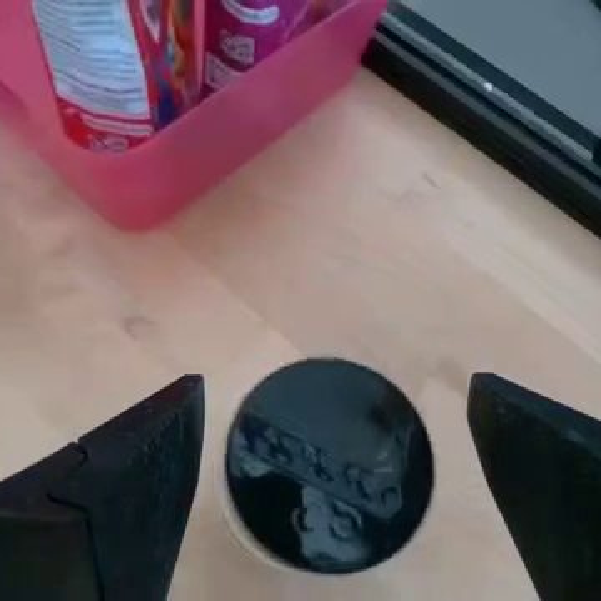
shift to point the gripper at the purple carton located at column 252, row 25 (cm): 2.3 left, 8.6 up
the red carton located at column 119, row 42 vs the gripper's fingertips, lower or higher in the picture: higher
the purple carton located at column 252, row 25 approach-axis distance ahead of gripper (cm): 15.6
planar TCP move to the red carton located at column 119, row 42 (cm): 6.4 left, 7.4 up
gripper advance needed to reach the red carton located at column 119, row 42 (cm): 9.7
